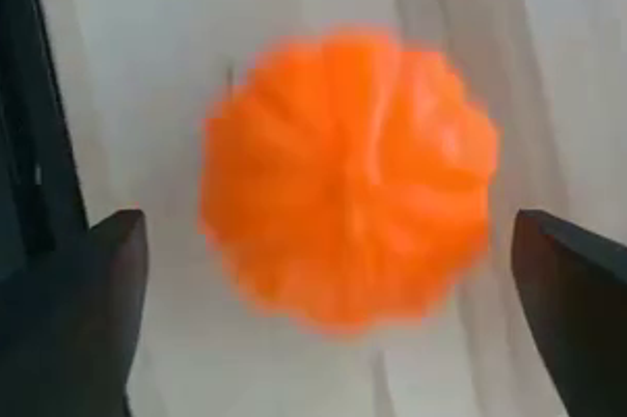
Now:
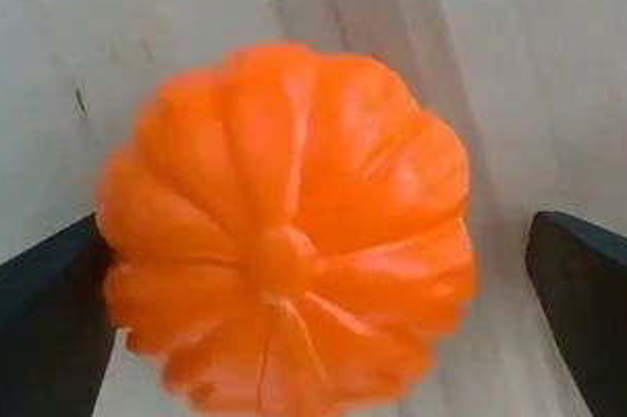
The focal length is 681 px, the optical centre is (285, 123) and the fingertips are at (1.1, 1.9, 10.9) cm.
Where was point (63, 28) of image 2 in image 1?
[223, 14]
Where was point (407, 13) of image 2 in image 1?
[505, 32]
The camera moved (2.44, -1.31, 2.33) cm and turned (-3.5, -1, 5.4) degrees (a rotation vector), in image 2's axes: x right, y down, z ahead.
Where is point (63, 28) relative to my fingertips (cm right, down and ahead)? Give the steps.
In image 1: (223, 14)
Lens distortion: small
Corrected for the turn = (223, 14) rotated by (3.5, 1, -5.4) degrees = (222, -23)
Disparity in x = 222 - 63 = 159 px
Pixels from centre = 222 - 285 = -63 px
Depth = (focal length * move right - pixels from centre * move ahead) / disparity = (681 * 2.44 - (-63) * 2.33) / 159 = (1661.64 - (-146.79)) / 159 = 1808.43 / 159 = 11.4 cm
Right of the camera = (x - centre x) * depth / focal length = (63 - 285) * 11.4 / 681 = -3.7 cm
Down from the camera = (y - centre y) * depth / focal length = (28 - 123) * 11.4 / 681 = -1.6 cm
Offset = (right, down, depth) - fingertips = (-3.7, -1.6, 11.4) - (1.1, 1.9, 10.9) = (-4.8, -3.5, 0.5) cm
Between the fingers? no
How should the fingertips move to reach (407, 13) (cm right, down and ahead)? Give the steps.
In image 1: (505, 32)
Lens distortion: small
Corrected for the turn = (505, 32) rotated by (3.5, 1, -5.4) degrees = (509, -33)
Disparity in x = 509 - 407 = 102 px
Pixels from centre = 509 - 285 = 224 px
Depth = (focal length * move right - pixels from centre * move ahead) / disparity = (681 * 2.44 - 224 * 2.33) / 102 = (1661.64 - 521.92) / 102 = 1139.72 / 102 = 11.2 cm
Right of the camera = (x - centre x) * depth / focal length = (407 - 285) * 11.2 / 681 = 2.0 cm
Down from the camera = (y - centre y) * depth / focal length = (13 - 123) * 11.2 / 681 = -1.8 cm
Offset = (right, down, depth) - fingertips = (2.0, -1.8, 11.2) - (1.1, 1.9, 10.9) = (0.9, -3.7, 0.3) cm
Between the fingers? no
